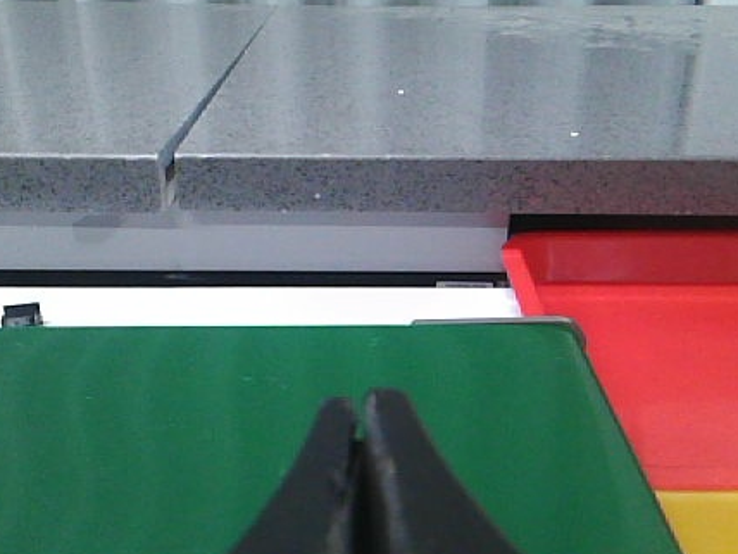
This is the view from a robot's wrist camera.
(1) What's the z-distance of the spot at pixel (187,375) from the camera (millimetres)? Number only.
Solution: 356
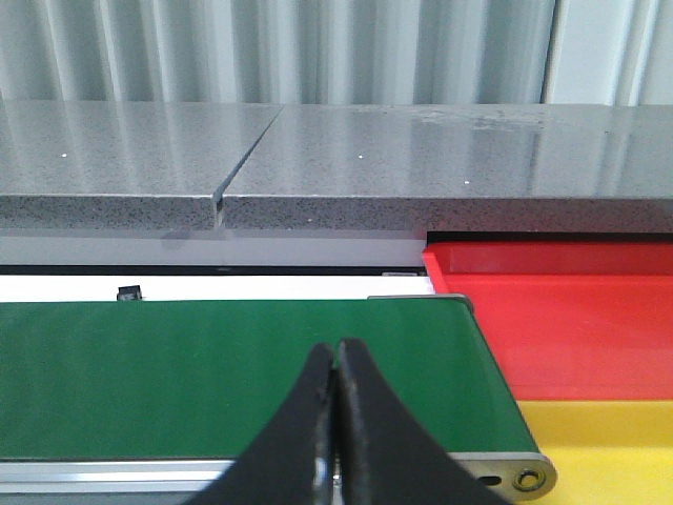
(2) What's the z-distance of the spot at pixel (244,197) from the camera (millimetres)? Number only.
Solution: 529
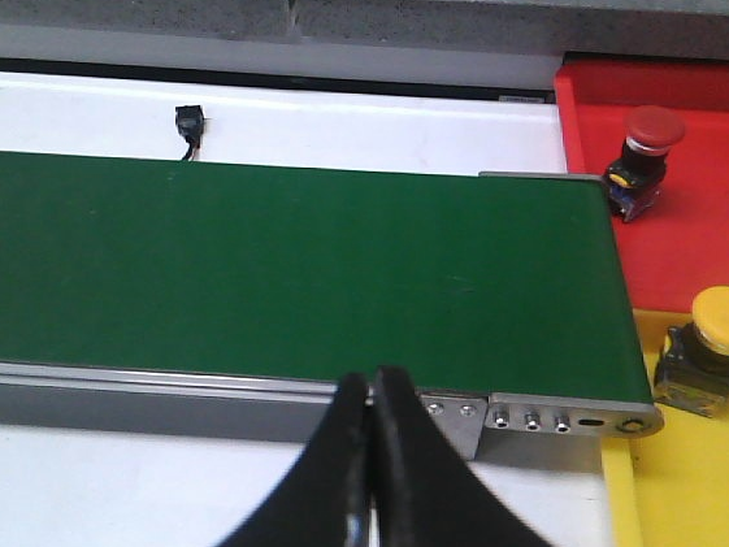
(3) What's the z-distance of the spot at pixel (520,224) from the camera (millimetres)? Number only.
Solution: 369
